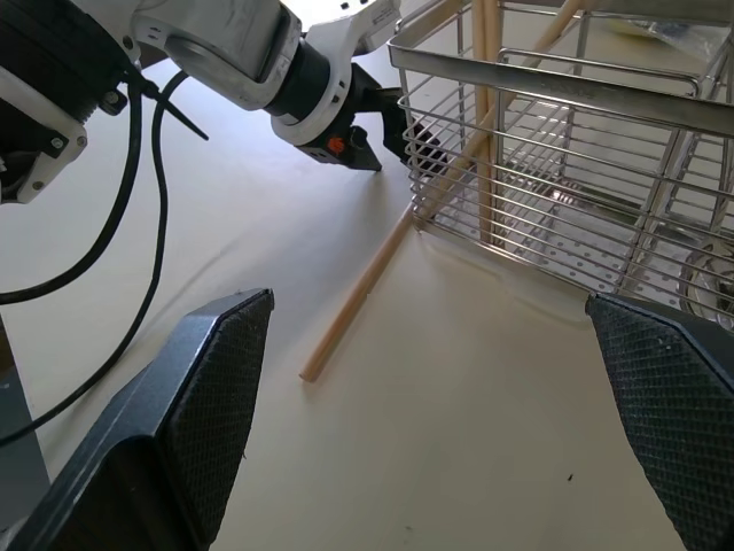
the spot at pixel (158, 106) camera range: 291 millimeters
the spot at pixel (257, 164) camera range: 435 millimeters
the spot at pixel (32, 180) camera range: 211 millimeters
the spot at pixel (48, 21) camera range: 189 millimeters
